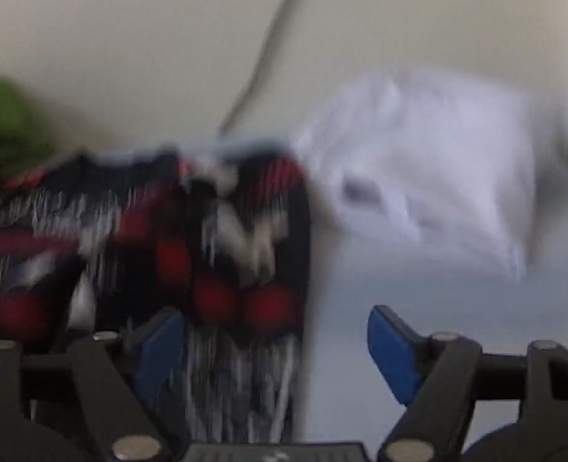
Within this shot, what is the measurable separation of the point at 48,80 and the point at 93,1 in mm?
125

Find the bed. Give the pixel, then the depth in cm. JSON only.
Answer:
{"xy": [532, 317], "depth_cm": 21.0}

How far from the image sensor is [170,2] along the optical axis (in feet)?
1.406

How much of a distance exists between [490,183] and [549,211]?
2.28 inches

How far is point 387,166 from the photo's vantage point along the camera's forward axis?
1.053 feet

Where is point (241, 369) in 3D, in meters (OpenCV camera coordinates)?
(-0.020, 0.067, 0.213)

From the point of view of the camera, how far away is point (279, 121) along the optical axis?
0.480 m

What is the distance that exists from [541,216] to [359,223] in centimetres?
12.8

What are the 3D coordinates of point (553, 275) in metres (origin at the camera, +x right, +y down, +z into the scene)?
(0.154, 0.028, 0.230)

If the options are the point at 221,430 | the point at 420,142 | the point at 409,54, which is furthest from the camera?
the point at 409,54

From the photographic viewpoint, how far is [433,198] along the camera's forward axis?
0.285 meters

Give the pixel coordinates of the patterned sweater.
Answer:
(86,255)

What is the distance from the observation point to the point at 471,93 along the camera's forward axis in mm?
338

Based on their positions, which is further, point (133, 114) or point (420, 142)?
point (133, 114)

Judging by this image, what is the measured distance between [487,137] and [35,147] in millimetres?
493

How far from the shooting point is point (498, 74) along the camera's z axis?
408 millimetres

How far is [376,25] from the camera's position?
1.333 ft

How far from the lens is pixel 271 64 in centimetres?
44.9

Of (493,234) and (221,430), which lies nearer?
(221,430)
